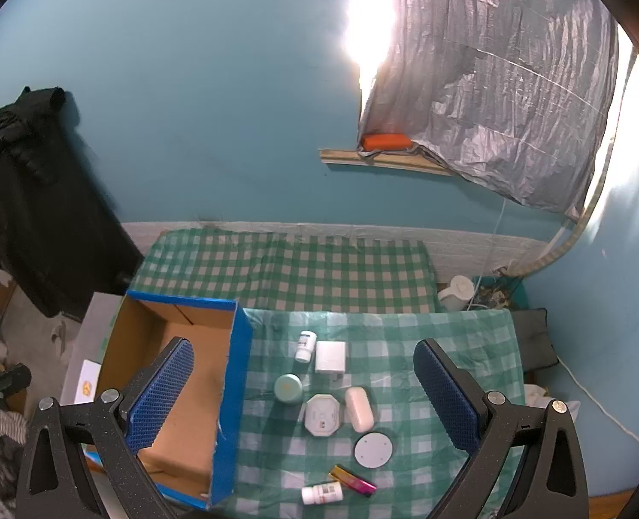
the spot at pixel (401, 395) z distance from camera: 37.8 cm
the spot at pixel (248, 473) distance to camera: 29.7 cm
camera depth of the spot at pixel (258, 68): 53.7 cm
